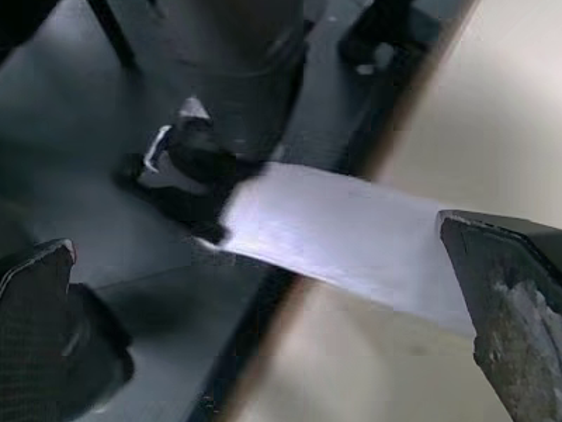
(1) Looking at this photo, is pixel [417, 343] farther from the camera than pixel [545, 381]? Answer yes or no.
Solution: Yes
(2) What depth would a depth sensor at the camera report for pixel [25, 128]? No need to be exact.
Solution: 816 mm
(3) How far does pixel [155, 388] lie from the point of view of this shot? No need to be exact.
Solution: 748 mm
